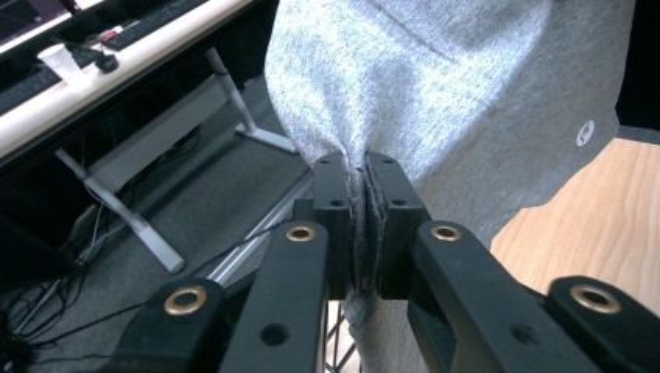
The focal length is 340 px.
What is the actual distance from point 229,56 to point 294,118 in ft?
7.388

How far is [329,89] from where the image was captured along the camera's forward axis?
0.133m

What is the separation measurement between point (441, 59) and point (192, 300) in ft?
0.465

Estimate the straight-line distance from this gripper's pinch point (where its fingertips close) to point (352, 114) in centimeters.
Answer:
3.3

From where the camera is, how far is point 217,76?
1.639m

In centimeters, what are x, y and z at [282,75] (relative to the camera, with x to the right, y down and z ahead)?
(-2.0, -4.8, 14.5)

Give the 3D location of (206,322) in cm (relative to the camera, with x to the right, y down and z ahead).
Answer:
(-2.1, 2.3, 5.6)

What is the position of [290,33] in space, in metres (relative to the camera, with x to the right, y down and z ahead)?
(-0.017, -0.067, 0.148)

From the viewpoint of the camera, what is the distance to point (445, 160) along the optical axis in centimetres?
13.4

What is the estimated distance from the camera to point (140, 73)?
0.893m

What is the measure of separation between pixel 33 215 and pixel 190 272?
0.826 m

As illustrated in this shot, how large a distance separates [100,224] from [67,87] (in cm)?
96.0

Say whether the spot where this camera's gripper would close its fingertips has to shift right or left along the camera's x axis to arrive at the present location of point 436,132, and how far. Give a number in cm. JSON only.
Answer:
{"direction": "right", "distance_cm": 3.2}

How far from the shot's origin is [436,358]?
6.8 cm

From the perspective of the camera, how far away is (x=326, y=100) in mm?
133

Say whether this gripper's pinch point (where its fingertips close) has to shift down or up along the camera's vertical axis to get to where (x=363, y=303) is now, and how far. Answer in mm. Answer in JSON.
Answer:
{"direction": "down", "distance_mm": 31}

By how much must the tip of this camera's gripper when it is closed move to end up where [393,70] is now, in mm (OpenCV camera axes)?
(17, -51, 30)

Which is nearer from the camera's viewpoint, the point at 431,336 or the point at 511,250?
the point at 431,336

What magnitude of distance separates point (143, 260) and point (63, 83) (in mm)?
774

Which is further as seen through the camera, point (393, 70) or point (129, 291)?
point (129, 291)

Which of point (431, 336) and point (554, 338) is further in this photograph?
point (431, 336)

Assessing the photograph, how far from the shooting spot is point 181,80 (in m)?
1.832

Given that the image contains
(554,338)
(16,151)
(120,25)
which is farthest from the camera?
(120,25)

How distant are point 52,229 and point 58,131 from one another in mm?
1128

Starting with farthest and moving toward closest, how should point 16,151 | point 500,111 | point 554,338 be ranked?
point 16,151 > point 500,111 > point 554,338

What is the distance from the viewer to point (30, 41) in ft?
3.637

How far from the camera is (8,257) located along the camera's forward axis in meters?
1.308
